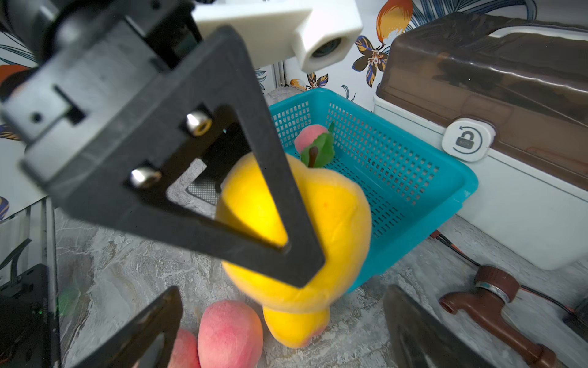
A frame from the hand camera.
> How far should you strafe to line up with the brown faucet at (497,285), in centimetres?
Right 25.5 cm.
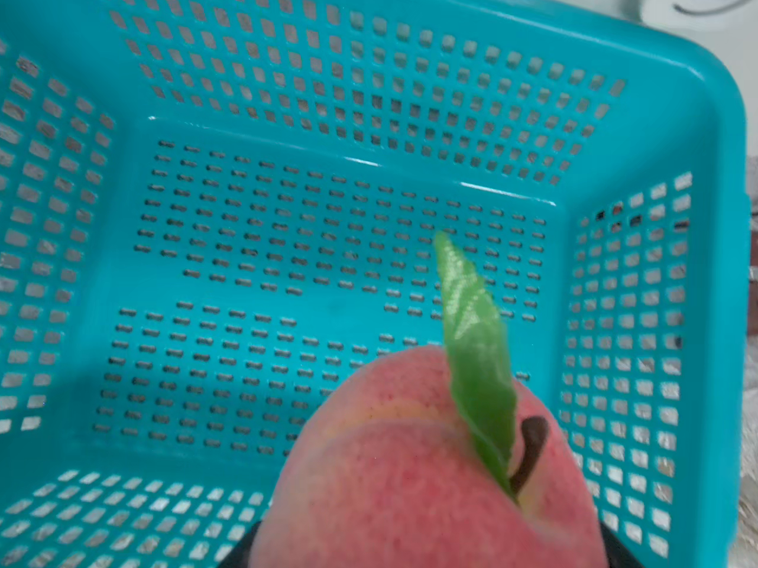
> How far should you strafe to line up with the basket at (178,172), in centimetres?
Left 15.3 cm.
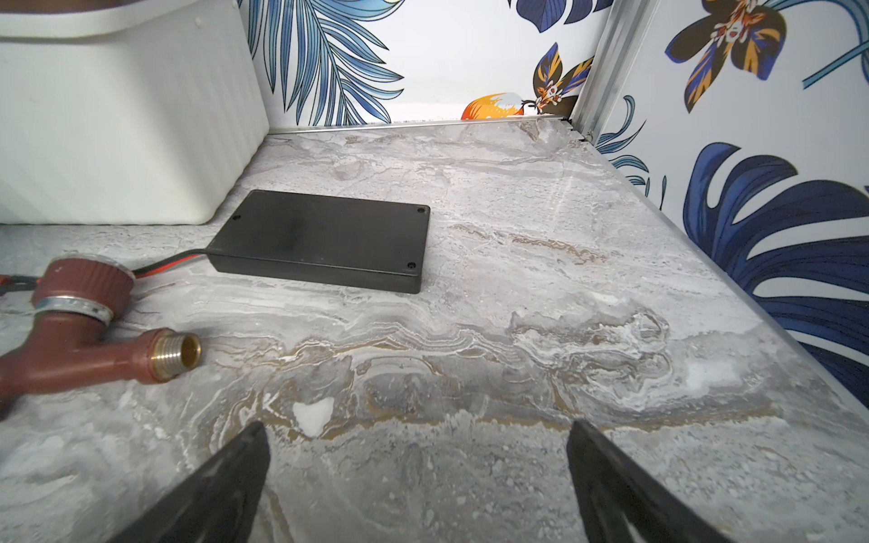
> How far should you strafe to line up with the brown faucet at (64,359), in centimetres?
Left 18.2 cm.
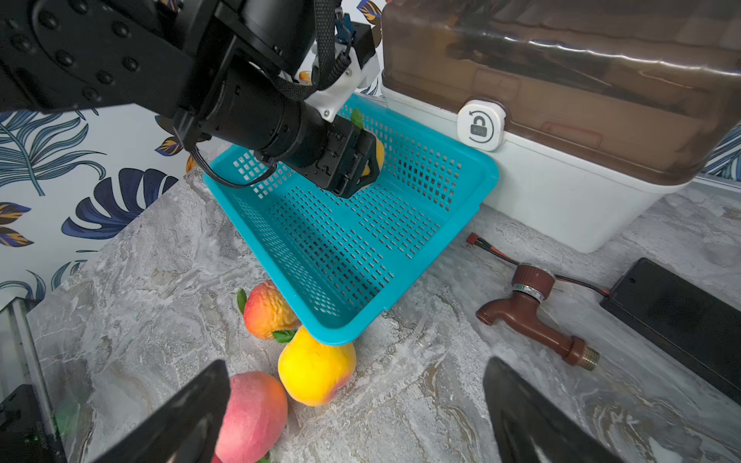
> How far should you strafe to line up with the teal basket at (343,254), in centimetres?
Left 2.6 cm.
